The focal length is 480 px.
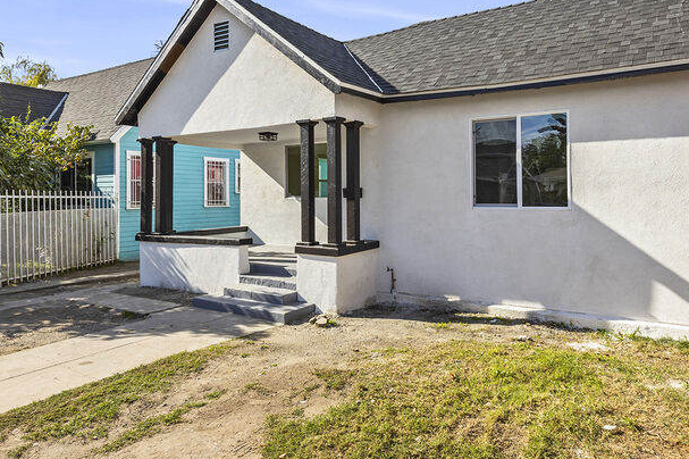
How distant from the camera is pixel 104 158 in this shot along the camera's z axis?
17.4m

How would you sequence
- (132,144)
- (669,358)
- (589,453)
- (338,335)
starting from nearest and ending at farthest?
1. (589,453)
2. (669,358)
3. (338,335)
4. (132,144)

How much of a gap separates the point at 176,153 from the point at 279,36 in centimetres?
925

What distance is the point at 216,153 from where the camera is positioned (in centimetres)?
1796

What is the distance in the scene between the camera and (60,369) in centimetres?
625

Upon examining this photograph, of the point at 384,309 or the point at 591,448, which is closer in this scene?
the point at 591,448

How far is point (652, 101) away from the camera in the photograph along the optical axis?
6.82m

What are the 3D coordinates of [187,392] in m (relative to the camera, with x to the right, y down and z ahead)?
(-1.70, 1.76, 5.49)

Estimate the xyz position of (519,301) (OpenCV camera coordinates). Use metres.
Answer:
(3.03, 1.21, 8.18)

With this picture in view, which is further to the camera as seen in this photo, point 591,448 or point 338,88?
point 338,88

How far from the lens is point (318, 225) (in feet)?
37.9

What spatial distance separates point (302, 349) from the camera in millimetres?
6945

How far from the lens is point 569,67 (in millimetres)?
7317

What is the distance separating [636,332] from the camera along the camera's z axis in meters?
7.14

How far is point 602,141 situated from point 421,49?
4516 mm

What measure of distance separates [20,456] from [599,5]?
10.5m

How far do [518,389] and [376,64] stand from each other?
24.9 ft

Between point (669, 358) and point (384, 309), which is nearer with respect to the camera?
point (669, 358)

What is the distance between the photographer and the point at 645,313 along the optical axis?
23.3ft

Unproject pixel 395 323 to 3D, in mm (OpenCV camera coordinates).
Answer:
(894, 1555, 8221)

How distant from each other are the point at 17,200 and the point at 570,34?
13128mm

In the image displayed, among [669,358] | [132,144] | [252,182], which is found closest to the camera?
[669,358]

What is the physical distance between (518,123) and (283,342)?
5.30 metres
